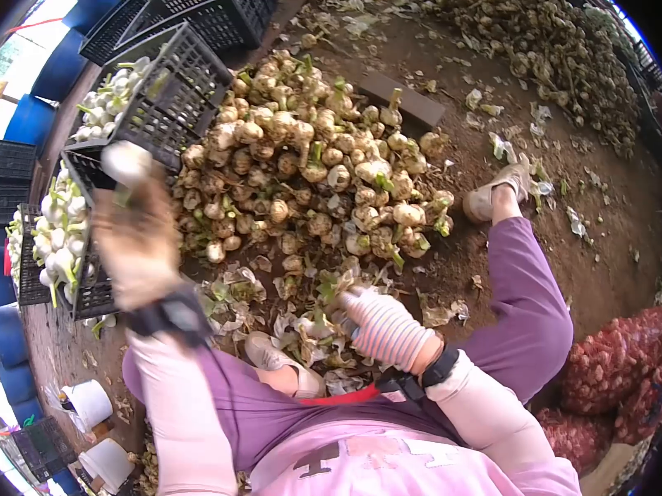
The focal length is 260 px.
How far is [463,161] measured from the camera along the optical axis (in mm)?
554

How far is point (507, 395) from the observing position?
212mm

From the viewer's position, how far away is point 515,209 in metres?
0.428

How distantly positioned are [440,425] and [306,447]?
0.618 feet

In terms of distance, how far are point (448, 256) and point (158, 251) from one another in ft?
1.885

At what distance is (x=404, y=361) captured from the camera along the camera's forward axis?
10.17 inches

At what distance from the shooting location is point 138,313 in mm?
178

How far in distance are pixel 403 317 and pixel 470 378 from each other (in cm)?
11.5

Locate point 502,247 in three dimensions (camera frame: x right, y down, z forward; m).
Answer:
(0.313, -0.005, 0.387)

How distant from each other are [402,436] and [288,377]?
1.026 feet

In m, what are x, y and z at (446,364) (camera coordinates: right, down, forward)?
(0.129, 0.127, 0.238)

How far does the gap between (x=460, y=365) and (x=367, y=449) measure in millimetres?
139

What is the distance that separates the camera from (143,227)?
217 mm

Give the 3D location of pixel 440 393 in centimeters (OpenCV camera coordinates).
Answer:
(12.9, 16.6, 23.9)

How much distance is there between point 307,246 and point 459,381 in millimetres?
430

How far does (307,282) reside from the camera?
598 mm

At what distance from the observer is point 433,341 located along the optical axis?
0.263 meters

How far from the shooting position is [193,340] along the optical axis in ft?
0.673
